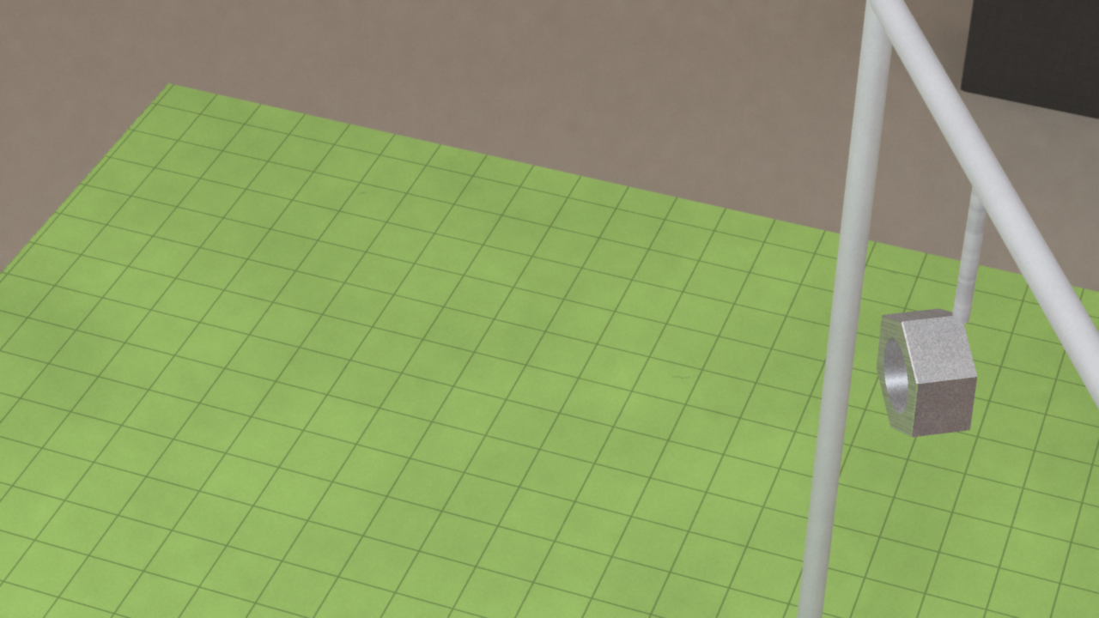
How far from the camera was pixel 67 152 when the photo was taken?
7.572 feet

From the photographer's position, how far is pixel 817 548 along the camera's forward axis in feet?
2.135

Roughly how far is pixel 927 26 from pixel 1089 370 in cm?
211.1

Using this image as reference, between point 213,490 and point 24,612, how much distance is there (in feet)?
0.267

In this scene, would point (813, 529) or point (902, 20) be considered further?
point (813, 529)

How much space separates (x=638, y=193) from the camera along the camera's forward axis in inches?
37.98

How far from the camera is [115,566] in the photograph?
0.797m

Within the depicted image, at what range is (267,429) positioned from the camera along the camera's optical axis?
85.1 centimetres

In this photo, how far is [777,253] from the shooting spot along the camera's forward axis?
935 mm

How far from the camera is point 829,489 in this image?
637mm

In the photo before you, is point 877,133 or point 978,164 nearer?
point 978,164

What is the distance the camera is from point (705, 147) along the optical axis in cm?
232.6

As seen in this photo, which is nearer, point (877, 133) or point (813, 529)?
point (877, 133)

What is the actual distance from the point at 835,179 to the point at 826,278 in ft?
4.524

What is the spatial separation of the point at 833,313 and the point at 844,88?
72.34 inches

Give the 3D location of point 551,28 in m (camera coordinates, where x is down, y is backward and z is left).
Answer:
(-0.297, -2.491, -0.002)

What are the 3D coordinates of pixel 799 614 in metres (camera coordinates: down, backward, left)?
(0.087, -0.670, -0.071)
